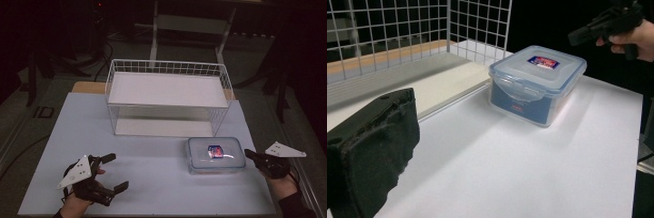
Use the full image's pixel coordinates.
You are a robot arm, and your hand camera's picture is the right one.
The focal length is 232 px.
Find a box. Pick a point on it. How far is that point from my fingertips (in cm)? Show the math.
Where the fingertips would meet: at (530, 103), depth ~ 11.2 cm
Box: at (536, 83), depth ~ 33.0 cm
Forward = object depth - fingertip depth = 33.0 - 11.2 = 21.8 cm
Right of the fingertips ~ 3.0 cm
Down from the fingertips ~ -1.4 cm
Distance = sqrt(forward**2 + right**2 + down**2) = sqrt(21.8**2 + 3.0**2 + (-1.4)**2) = 22.0 cm
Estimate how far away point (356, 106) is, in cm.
31.2
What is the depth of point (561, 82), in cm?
34.0
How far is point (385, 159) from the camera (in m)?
0.069
